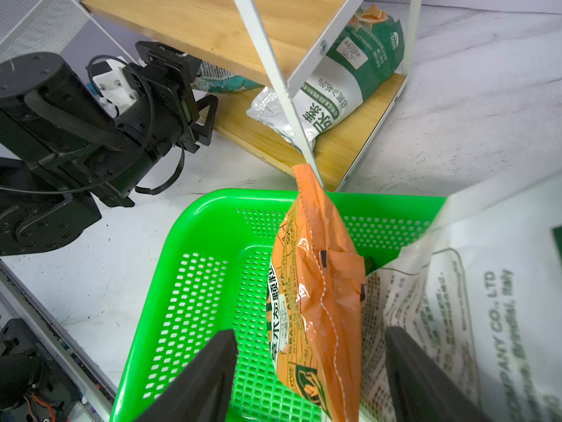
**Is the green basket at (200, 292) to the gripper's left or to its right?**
left

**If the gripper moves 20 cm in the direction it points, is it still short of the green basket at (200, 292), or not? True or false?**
False.

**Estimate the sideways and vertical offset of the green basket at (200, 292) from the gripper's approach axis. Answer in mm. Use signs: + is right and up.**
-128, -123

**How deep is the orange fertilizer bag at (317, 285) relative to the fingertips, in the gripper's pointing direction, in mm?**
45

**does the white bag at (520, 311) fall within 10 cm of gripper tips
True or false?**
True.

